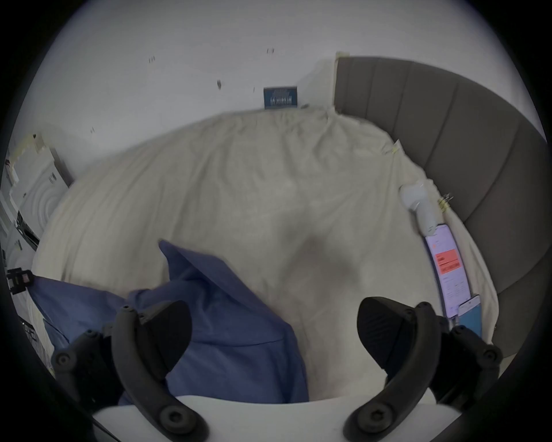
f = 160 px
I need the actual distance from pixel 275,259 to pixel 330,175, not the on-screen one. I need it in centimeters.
~19.3 centimeters
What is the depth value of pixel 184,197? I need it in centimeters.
28.5 centimeters.
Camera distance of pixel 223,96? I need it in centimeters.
It's roughly 66.0 centimeters from the lens.
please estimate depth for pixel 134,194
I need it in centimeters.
31.2 centimeters or so.
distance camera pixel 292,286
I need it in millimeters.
Roughly 181 millimeters from the viewpoint.
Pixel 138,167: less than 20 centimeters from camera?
No
